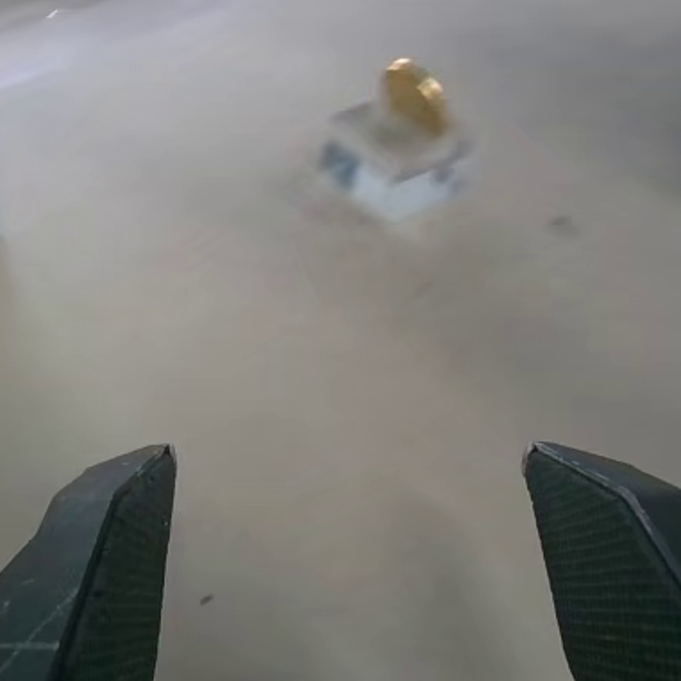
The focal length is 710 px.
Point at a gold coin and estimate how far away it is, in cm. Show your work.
Location: (415, 95)
Endpoints: (385, 73), (448, 121)
Size in pixels = sqrt((448 - 385)**2 + (121 - 73)**2) = 79 px
Actual size ~ 2.2 cm
Distance from the camera = focal length * actual size / size in pixels = 710 * 2.2 / 79 = 19.8 cm
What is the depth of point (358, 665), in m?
0.11
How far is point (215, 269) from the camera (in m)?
0.18
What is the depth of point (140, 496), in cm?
8.6
